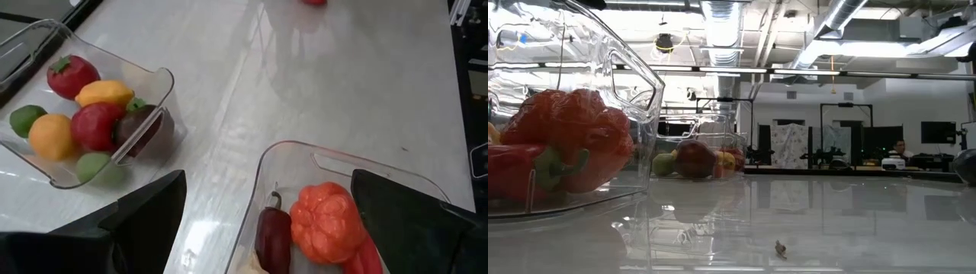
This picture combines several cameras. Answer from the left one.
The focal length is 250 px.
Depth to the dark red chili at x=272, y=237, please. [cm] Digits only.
27.4
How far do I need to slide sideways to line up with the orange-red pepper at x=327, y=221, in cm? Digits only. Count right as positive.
+6.5
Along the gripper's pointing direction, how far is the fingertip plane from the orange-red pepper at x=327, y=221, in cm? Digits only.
9.4
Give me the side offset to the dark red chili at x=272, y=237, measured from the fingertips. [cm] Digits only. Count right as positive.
+1.9
